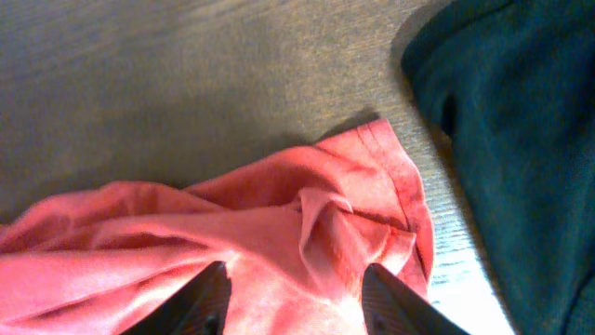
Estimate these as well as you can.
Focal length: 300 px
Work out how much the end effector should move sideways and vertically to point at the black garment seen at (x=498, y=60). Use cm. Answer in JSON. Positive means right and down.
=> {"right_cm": 9.0, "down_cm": -5.9}
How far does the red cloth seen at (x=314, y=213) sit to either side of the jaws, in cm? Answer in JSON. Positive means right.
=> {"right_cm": 0.9}
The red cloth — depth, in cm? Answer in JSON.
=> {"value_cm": 13.3}
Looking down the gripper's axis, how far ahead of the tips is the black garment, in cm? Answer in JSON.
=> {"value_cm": 6.9}
